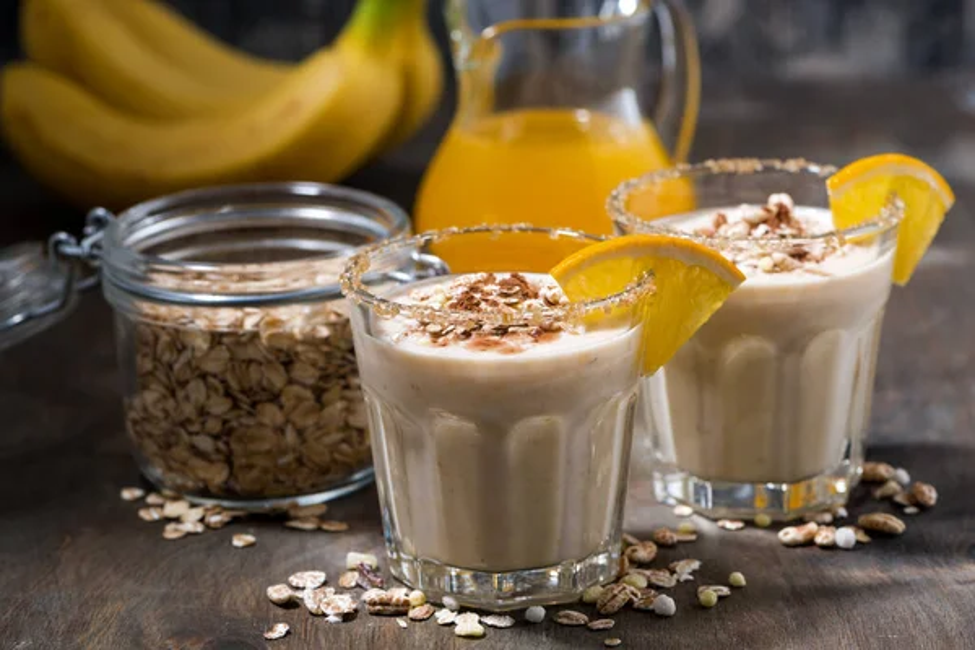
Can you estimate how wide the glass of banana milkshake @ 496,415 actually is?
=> 7.5 centimetres
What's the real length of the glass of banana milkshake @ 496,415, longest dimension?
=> 10.6 centimetres
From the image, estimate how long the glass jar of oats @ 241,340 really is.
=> 10.0 centimetres
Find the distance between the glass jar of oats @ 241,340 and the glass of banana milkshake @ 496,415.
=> 10.6 centimetres
